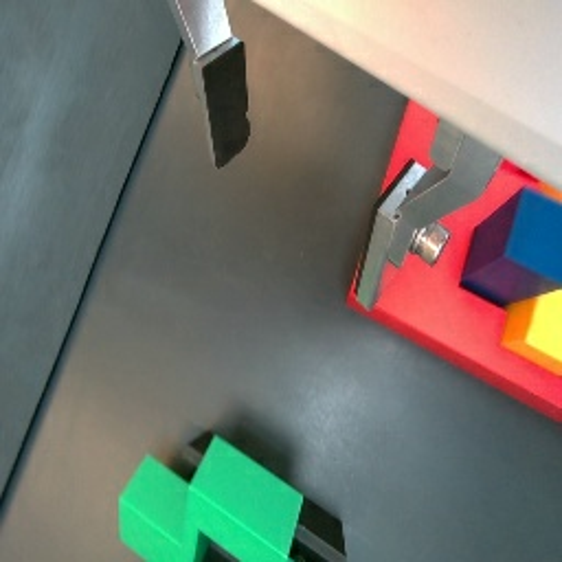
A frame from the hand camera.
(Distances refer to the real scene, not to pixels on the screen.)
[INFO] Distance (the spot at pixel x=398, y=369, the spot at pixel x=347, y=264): 75 mm
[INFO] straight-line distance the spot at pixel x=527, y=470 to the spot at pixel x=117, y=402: 330 mm
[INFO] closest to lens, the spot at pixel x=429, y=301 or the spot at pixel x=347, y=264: the spot at pixel x=429, y=301
